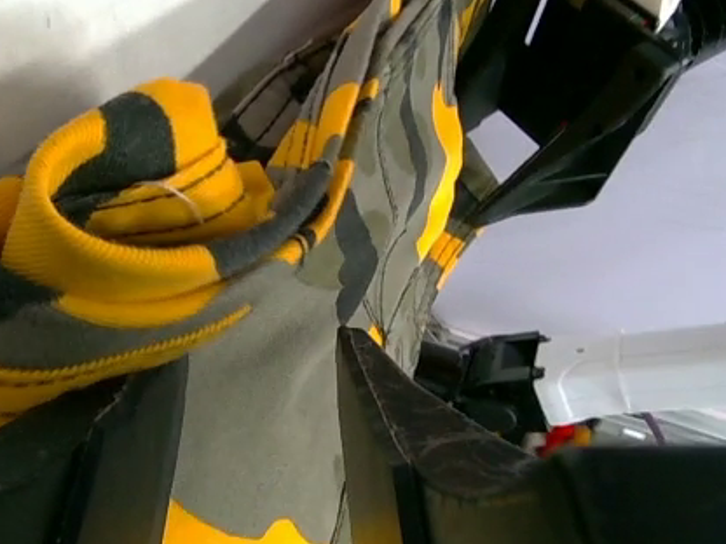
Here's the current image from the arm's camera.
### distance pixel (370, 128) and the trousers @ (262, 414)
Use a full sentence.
Pixel (370, 128) and the trousers @ (262, 414) sit about 3.3 in from each other.

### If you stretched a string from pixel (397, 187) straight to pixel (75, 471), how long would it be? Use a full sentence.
The distance from pixel (397, 187) to pixel (75, 471) is 6.5 in.

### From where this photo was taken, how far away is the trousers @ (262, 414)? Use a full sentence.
The image puts the trousers @ (262, 414) at a depth of 6.3 in.

